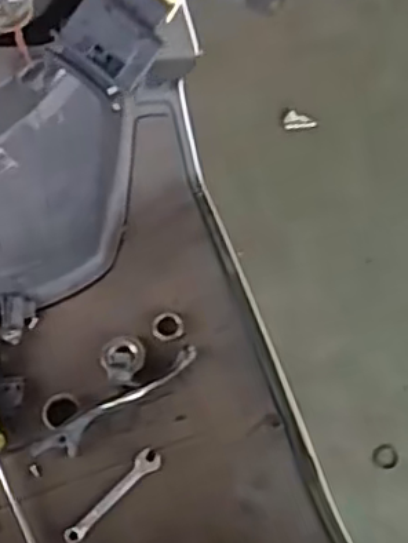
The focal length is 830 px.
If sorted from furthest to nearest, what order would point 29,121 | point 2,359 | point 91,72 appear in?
1. point 2,359
2. point 29,121
3. point 91,72

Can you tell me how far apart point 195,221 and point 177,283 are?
0.08 meters

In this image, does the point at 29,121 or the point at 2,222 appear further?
the point at 2,222

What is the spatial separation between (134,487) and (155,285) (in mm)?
222

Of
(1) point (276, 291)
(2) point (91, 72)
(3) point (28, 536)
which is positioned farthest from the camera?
(1) point (276, 291)

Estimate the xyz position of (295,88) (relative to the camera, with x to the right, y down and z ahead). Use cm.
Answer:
(14.9, -29.7, 139.0)

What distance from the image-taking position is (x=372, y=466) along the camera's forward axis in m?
1.24

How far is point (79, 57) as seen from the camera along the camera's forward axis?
0.30m

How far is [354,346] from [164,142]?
556 mm

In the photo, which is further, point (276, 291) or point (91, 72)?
point (276, 291)

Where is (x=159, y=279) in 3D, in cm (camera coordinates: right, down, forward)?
(-4.9, 0.9, 90.8)

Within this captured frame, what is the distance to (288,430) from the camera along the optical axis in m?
0.84

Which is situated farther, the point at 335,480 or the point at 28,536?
the point at 335,480

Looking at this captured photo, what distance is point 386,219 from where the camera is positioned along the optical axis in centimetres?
136.9

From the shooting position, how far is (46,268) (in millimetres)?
899

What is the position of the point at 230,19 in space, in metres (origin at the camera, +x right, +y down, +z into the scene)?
(0.042, -0.400, 1.364)

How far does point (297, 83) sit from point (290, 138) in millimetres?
88

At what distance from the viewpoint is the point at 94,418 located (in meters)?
0.83

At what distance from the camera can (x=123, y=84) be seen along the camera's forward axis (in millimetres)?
303

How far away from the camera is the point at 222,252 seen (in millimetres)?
932

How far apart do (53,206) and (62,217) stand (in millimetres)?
19

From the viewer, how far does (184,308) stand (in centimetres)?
89.1

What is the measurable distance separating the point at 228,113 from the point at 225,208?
15.6 centimetres
